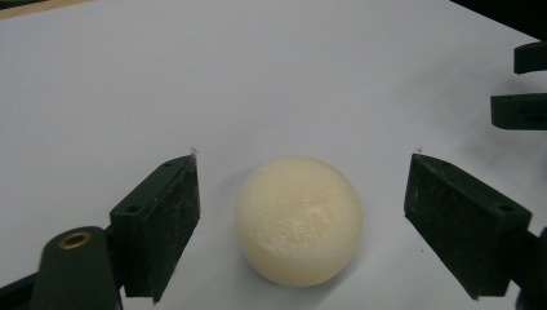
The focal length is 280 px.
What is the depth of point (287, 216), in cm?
13.5
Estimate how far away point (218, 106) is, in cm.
22.5
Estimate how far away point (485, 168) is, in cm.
20.4
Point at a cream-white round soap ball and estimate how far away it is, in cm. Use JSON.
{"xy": [298, 216], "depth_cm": 13.5}
